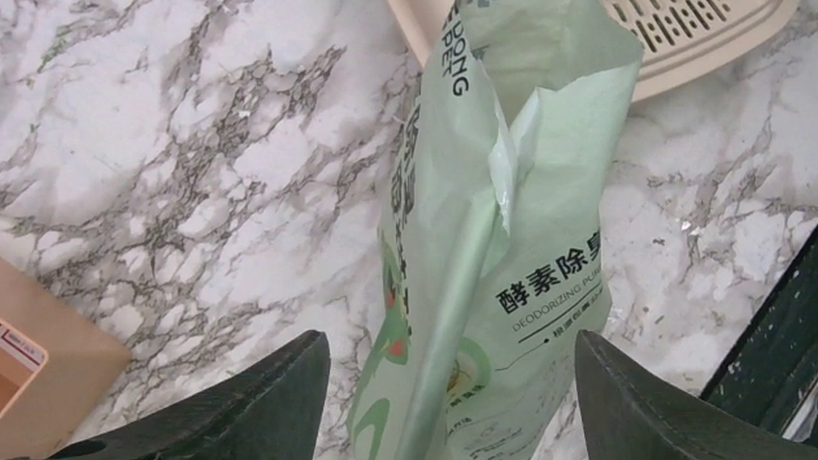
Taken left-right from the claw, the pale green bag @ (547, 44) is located 4.0 centimetres to the right.
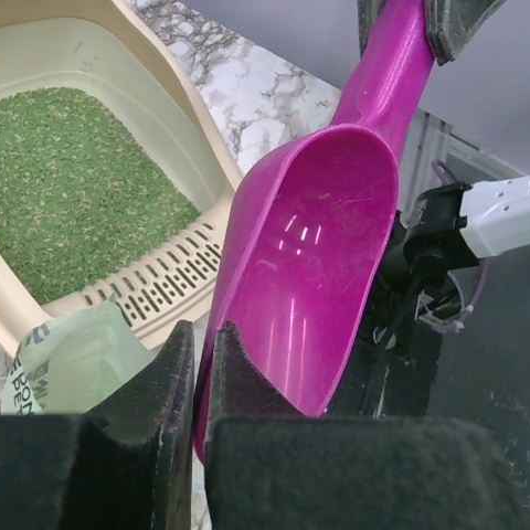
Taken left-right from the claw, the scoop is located 3.9 centimetres to the right.
